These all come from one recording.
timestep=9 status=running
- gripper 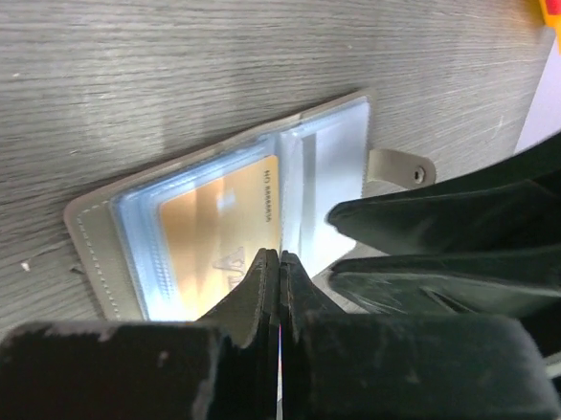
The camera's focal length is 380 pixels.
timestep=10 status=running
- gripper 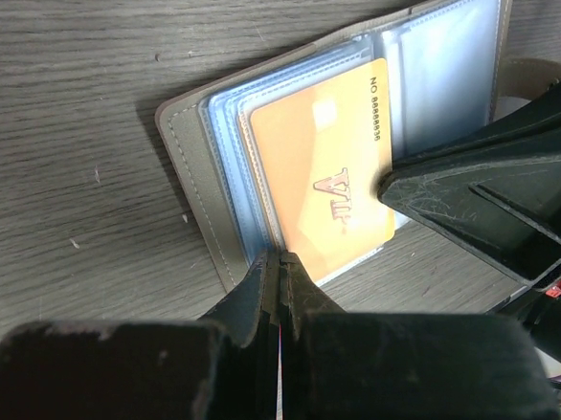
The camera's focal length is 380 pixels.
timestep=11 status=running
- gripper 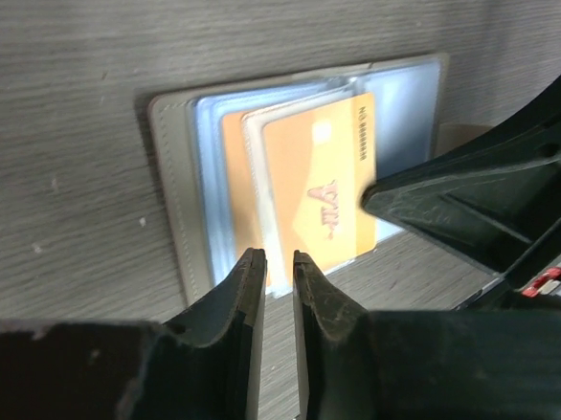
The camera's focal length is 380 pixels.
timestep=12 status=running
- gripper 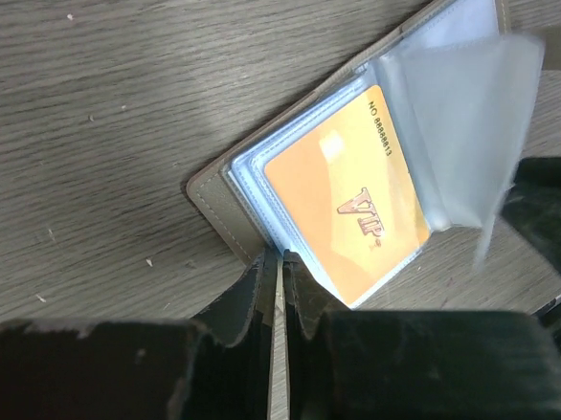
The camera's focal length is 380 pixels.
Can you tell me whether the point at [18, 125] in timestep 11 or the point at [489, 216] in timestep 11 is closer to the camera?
point at [18, 125] in timestep 11
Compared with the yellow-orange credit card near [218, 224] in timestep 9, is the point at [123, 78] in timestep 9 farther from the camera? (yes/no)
No
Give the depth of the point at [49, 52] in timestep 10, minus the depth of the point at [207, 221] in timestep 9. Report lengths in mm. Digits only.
-54
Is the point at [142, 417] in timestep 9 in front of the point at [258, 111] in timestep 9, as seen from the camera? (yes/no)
Yes
